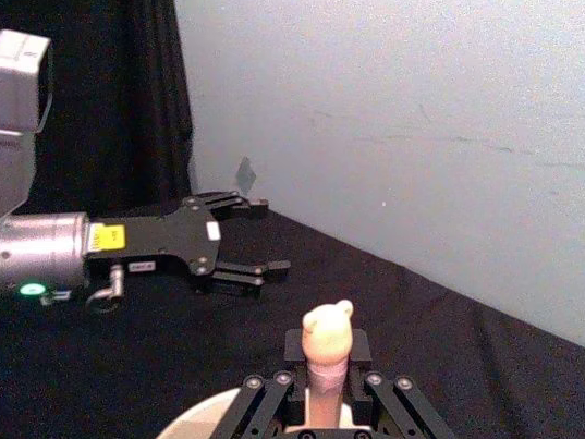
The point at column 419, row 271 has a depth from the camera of 553 mm.
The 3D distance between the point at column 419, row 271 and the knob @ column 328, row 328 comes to 445 mm.
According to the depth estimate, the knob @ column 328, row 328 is 137 mm from the camera.
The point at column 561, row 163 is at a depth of 389 mm.
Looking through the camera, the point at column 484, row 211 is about 463 mm away.
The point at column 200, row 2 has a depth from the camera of 800 mm.
